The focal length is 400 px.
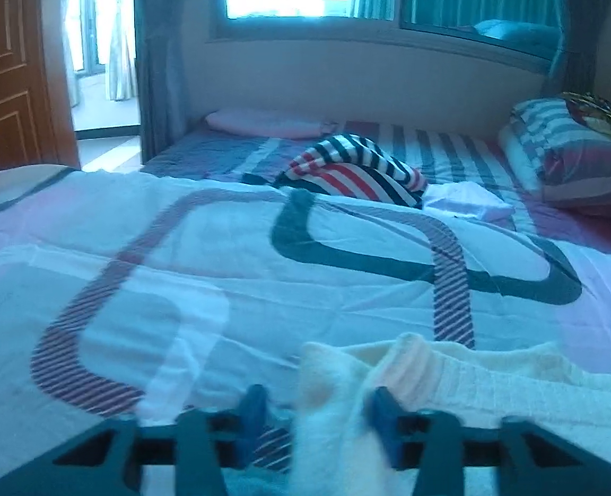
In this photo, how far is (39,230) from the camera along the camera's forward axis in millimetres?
310

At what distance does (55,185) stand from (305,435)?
0.42 m

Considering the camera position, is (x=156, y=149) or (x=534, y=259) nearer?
(x=534, y=259)

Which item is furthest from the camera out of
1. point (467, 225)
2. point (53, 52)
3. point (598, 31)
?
point (53, 52)

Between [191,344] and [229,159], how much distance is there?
1.12m

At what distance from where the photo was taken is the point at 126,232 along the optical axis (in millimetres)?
308

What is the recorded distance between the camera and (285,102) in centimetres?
173.7

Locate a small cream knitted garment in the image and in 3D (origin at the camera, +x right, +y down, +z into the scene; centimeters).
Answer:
(517,381), at (11.2, 6.8, 17.8)

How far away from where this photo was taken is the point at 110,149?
309.8cm

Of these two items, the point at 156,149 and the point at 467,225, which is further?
the point at 156,149

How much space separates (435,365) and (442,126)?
169.2 cm

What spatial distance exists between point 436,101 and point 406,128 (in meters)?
0.20

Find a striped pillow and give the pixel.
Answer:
(591, 169)

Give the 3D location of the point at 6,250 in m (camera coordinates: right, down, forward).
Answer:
(-0.269, -0.008, 0.282)

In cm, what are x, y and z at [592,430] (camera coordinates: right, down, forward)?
(14.9, 8.9, 14.8)

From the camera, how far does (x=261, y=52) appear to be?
5.434 ft

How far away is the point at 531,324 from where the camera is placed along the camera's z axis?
0.22 metres

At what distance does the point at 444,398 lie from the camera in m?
0.17

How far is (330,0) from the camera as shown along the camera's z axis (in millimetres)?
1714
